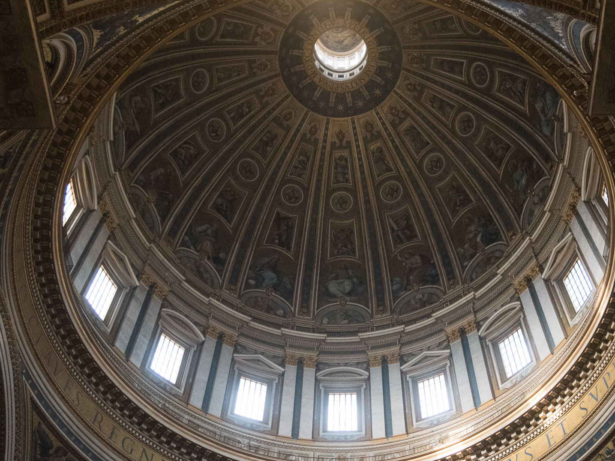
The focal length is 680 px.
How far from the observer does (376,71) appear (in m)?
33.2

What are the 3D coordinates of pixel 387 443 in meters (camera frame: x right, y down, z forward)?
(2.66, 7.08, 22.21)

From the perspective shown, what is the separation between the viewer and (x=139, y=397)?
19.7 m

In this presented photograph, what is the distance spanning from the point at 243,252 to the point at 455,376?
11.8 metres

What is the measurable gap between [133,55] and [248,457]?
475 inches

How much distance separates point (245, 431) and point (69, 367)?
6713mm

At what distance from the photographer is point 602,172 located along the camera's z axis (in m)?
16.8

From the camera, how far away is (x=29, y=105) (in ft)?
36.3

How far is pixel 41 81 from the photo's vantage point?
432 inches

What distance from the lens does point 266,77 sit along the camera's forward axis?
3330 centimetres

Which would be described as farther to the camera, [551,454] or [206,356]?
[206,356]

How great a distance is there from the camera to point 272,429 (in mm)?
23217

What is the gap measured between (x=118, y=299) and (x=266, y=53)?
49.4 feet

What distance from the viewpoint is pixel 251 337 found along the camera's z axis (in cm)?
2711

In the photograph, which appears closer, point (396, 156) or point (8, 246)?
point (8, 246)

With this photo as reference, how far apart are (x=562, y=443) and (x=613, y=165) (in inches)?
286

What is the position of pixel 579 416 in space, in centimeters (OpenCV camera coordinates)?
(710, 485, 1723)

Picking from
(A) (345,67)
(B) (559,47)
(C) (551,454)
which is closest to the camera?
(B) (559,47)

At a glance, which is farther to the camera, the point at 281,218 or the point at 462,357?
the point at 281,218

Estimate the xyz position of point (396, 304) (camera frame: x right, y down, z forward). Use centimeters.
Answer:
(394, 329, 2971)

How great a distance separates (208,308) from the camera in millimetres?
26941

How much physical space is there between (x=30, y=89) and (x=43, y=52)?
1279mm

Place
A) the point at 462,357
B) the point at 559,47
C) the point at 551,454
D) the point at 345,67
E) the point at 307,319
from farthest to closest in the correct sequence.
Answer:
the point at 345,67, the point at 307,319, the point at 462,357, the point at 551,454, the point at 559,47
